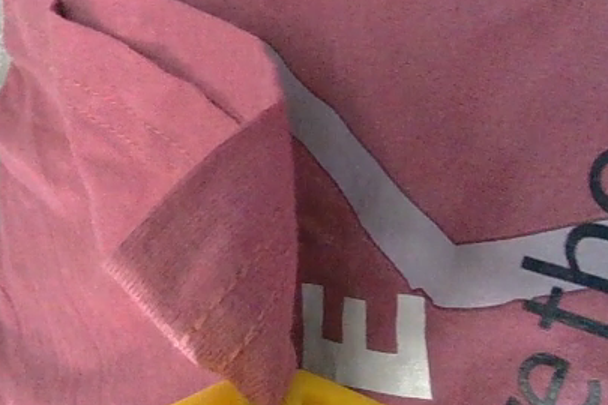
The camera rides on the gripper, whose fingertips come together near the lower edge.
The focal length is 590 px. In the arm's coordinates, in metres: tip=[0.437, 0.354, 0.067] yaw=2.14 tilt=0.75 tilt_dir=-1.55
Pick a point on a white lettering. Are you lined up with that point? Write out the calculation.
White lettering: at (392, 374)
Spot straight below the gripper: (390, 330)
Gap right in the picture: about 0.000 m
Gap up in the picture: about -0.009 m
Picture right, in the arm's axes = (cos(yaw), sin(yaw)) = (cos(2.14), sin(2.14)) = (-0.539, 0.842)
Picture up, in the arm's axes = (-sin(yaw), cos(yaw)) = (-0.842, -0.539)
Move = gap right * picture right + gap up * picture up = 0.000 * (-0.539, 0.842) + (-0.009) * (-0.842, -0.539) = (0.008, 0.005) m
Target = tip + move = (0.437, 0.354) + (0.008, 0.005) = (0.445, 0.359) m
Length of the move = sqrt(0.008^2 + 0.005^2) = 0.009 m
Lined up (within 0.02 m)? 0.009 < 0.02, so yes
